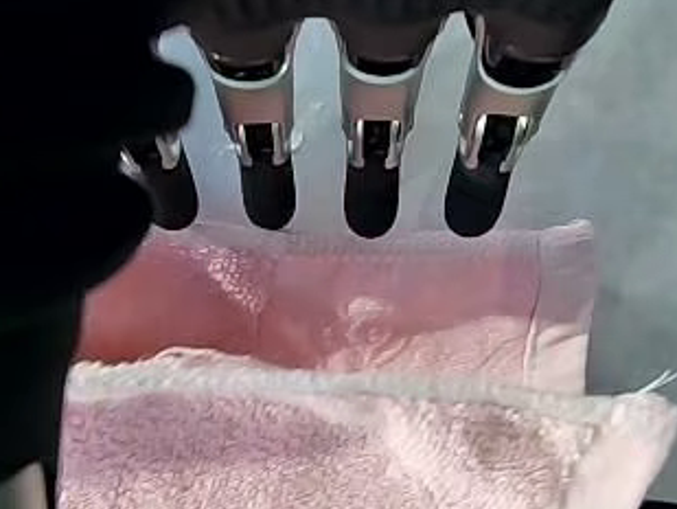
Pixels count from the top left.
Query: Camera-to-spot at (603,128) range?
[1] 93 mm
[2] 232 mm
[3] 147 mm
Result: [2]
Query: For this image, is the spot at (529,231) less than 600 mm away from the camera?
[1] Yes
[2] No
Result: [1]
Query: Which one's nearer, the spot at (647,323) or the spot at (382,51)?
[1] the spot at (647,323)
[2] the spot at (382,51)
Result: [2]
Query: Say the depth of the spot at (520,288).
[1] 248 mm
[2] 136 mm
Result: [1]
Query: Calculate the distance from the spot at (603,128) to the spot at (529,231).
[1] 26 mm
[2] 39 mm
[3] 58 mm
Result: [2]
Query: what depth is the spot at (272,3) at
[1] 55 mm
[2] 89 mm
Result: [2]
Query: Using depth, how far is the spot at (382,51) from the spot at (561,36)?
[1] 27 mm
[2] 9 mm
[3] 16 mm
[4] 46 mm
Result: [1]
